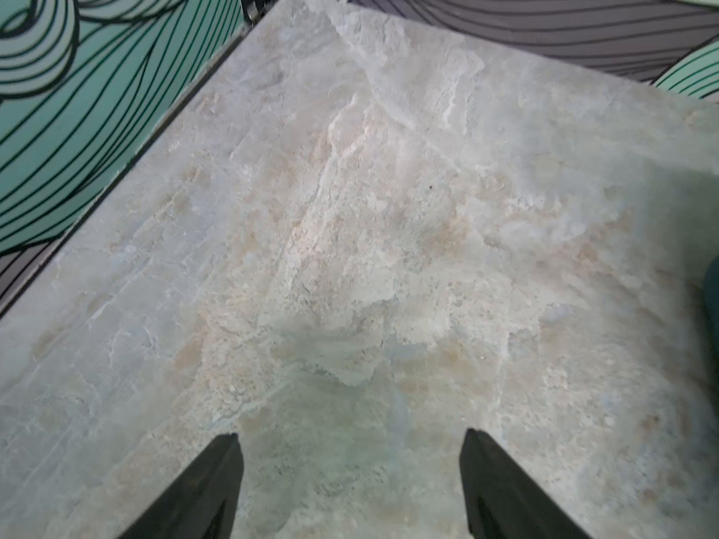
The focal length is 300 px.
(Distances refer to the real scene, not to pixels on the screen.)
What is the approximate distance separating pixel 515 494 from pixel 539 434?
10.9cm

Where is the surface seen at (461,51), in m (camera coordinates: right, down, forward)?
(0.102, -0.205, 0.310)

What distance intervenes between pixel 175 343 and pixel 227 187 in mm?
109

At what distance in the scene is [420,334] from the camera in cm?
17.6

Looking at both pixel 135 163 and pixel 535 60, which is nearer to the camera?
pixel 135 163

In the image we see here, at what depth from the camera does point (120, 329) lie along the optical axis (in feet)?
0.557

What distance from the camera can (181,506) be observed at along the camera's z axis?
6.3 cm

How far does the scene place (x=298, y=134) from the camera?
0.246m

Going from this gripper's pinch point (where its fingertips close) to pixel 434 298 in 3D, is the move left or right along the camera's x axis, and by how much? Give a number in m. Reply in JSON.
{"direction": "right", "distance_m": 0.049}

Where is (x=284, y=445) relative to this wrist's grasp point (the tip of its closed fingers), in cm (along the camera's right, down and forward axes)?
(-3.5, 3.1, 5.4)

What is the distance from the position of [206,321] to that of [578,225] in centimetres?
25.4

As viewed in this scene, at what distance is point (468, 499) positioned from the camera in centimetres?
9.1

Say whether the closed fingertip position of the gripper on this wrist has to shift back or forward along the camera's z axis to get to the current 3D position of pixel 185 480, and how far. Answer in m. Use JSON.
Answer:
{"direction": "back", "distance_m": 0.023}

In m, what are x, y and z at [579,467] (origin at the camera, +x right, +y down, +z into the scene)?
(0.108, 0.091, 0.151)

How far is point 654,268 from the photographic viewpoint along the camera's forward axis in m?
0.206

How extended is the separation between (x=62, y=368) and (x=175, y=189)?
0.123 meters

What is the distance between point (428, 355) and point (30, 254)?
29.6 centimetres

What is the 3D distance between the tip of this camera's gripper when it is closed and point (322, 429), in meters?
0.065

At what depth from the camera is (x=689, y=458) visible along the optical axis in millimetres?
157

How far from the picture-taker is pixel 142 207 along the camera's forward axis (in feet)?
0.683

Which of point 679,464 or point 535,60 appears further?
point 535,60

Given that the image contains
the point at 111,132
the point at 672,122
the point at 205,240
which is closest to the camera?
the point at 205,240

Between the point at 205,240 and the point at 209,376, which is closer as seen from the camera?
the point at 209,376

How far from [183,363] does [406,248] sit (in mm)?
147

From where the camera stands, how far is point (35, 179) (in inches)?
8.44

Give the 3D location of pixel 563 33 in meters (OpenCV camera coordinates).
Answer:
(0.204, -0.222, 0.312)

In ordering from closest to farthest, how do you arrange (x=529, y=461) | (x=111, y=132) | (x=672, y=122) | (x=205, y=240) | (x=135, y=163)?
(x=529, y=461)
(x=205, y=240)
(x=135, y=163)
(x=111, y=132)
(x=672, y=122)
